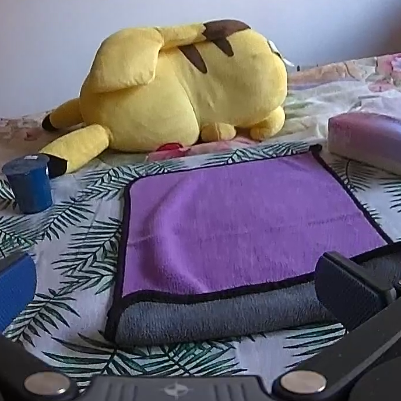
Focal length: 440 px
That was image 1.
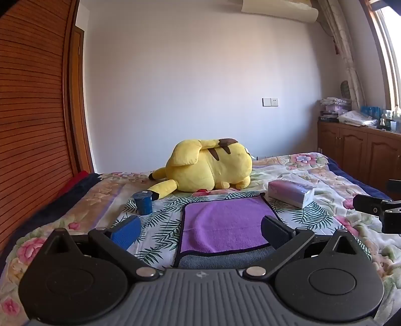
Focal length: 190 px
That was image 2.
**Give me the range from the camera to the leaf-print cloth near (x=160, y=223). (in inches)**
20.8

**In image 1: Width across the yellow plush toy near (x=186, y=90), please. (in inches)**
8.4

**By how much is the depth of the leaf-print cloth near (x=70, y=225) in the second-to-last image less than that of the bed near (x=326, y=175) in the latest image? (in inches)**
11.3

